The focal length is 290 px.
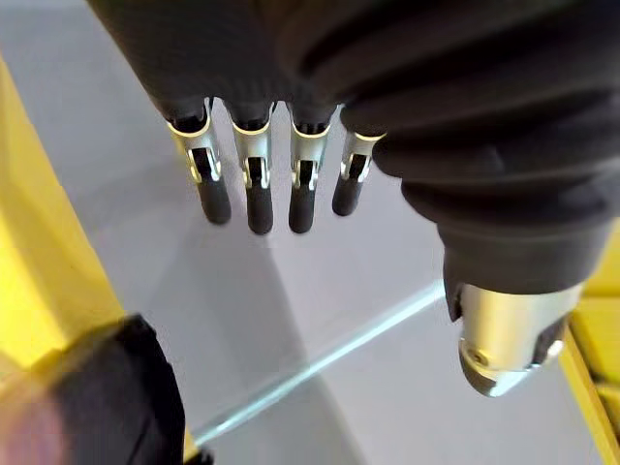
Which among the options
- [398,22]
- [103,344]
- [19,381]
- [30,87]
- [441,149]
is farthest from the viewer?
[30,87]

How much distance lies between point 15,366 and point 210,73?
0.693 feet

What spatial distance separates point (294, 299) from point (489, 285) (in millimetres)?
668

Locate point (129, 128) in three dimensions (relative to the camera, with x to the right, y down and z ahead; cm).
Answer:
(-44.6, -27.1, 70.2)

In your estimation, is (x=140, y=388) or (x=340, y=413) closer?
(x=140, y=388)

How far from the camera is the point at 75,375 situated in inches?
6.09

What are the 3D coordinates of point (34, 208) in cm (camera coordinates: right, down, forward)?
(-26.8, -3.2, 27.8)

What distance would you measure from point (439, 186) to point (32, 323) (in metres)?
0.261

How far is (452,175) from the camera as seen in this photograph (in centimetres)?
8.2

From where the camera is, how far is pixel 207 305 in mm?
707

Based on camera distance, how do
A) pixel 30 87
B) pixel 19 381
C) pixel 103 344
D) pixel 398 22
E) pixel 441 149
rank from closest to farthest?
1. pixel 398 22
2. pixel 441 149
3. pixel 19 381
4. pixel 103 344
5. pixel 30 87

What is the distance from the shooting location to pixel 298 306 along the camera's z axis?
0.772m

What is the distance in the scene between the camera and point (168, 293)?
68.4cm

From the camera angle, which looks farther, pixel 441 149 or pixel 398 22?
pixel 441 149

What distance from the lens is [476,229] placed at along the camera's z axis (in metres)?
0.097

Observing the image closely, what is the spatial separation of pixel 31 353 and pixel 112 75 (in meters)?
0.770

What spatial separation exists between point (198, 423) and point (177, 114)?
2.524 feet

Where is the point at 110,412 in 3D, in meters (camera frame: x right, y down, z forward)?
(-0.119, 0.098, 0.170)

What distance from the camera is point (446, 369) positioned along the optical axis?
874mm

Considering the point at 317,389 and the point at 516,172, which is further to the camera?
the point at 317,389

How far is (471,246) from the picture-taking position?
113 millimetres

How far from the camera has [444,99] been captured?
2.57 inches

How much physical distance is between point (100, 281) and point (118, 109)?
54.3 centimetres
